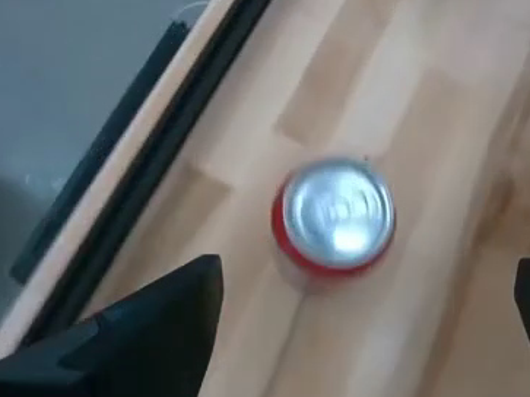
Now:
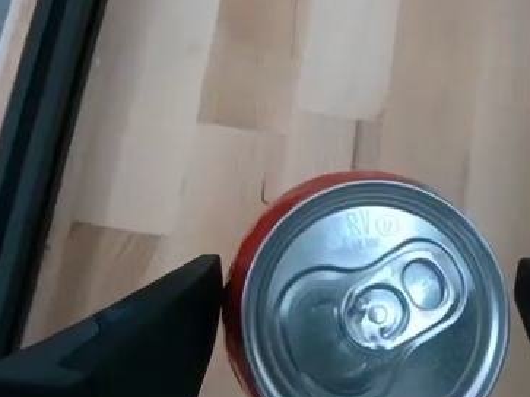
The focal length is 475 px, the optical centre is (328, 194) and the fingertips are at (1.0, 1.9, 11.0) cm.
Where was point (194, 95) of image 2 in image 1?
[275, 114]
